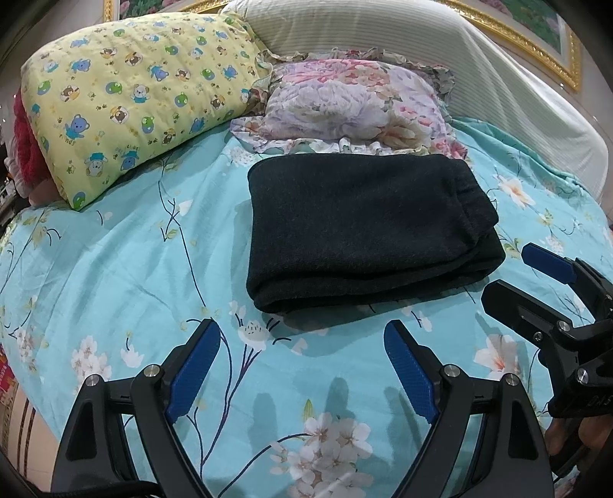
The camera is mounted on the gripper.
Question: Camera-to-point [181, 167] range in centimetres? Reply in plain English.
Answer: Relative to the camera, point [181, 167] sits at a depth of 32 cm.

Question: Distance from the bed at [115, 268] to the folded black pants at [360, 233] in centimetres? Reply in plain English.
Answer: The distance of the folded black pants at [360, 233] from the bed at [115, 268] is about 24 cm.

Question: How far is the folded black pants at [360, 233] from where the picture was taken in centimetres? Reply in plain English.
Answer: Measured from the camera, the folded black pants at [360, 233] is 17 cm away.

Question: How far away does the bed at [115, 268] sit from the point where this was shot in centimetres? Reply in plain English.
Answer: The depth of the bed at [115, 268] is 19 cm.

